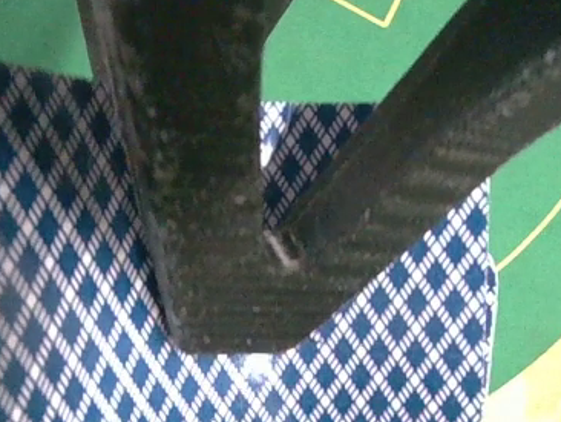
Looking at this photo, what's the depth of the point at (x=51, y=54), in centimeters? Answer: 20.9 cm
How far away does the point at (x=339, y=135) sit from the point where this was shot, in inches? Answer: 2.6 in
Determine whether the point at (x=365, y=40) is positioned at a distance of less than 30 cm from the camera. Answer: yes
